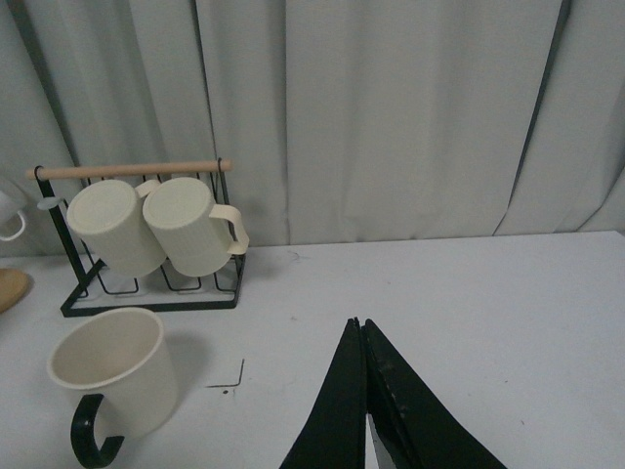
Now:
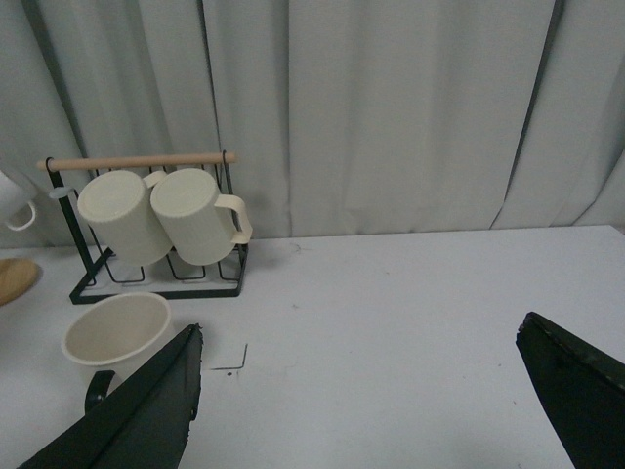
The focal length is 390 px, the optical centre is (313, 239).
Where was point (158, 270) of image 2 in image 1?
[152, 281]
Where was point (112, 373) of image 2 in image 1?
[101, 397]
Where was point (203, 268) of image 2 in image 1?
[199, 279]
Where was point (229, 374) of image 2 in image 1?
[226, 392]
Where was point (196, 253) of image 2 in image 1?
[191, 265]
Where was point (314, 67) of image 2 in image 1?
[313, 72]
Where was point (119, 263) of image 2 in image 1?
[112, 274]
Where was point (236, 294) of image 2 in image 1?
[233, 306]
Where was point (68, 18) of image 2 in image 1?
[56, 21]
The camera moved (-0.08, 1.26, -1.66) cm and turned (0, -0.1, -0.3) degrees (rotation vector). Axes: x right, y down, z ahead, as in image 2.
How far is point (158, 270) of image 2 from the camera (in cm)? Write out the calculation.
Match in image 1: (152, 281)
Lens distortion: small
With the camera's turn undone = (152, 281) rotated by (0, 0.1, 0.3) degrees = (153, 280)
Parallax in y = 280 - 270 = 10 px
Pixels from centre = 280 - 239 = 41 px
Depth = (focal length × move down - pixels from centre × move ahead) / parallax = (390 × 1.26 - 41 × (-1.66)) / 10 = (491.4 - (-68.06)) / 10 = 559.46 / 10 = 55.9 cm
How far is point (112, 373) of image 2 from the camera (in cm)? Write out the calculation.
Match in image 1: (101, 397)
Lens distortion: small
With the camera's turn undone = (101, 397) rotated by (0, 0.1, 0.3) degrees = (101, 396)
Parallax in y = 396 - 373 = 23 px
Pixels from centre = 396 - 239 = 157 px
Depth = (focal length × move down - pixels from centre × move ahead) / parallax = (390 × 1.26 - 157 × (-1.66)) / 23 = (491.4 - (-260.62)) / 23 = 752.02 / 23 = 32.7 cm
